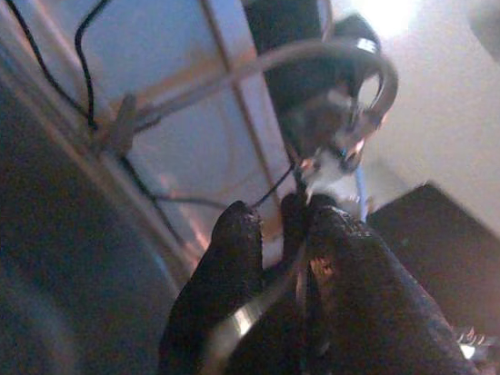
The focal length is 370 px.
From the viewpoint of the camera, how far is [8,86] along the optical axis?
32.0 centimetres

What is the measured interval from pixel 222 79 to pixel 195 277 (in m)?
0.406

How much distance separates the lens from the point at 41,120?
0.353 metres

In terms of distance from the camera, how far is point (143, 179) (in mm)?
535

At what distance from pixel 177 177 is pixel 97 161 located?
0.559 feet

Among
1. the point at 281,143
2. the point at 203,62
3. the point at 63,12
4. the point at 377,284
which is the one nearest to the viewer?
the point at 377,284

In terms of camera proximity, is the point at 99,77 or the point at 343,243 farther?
the point at 99,77

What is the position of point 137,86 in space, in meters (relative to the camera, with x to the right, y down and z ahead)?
(-0.138, -0.123, 0.446)

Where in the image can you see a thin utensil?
(239, 323)

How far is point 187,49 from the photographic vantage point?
1.432 feet

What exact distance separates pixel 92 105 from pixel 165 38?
114 millimetres

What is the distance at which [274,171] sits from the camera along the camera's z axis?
629 mm

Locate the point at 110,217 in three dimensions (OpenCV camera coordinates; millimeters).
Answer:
(-171, 37, 447)

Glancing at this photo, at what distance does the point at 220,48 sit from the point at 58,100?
0.635 feet

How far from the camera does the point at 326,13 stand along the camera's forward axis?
56.7 centimetres

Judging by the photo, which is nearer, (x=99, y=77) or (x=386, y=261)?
(x=386, y=261)

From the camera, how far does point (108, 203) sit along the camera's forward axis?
1.438 ft

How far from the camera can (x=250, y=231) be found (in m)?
0.080
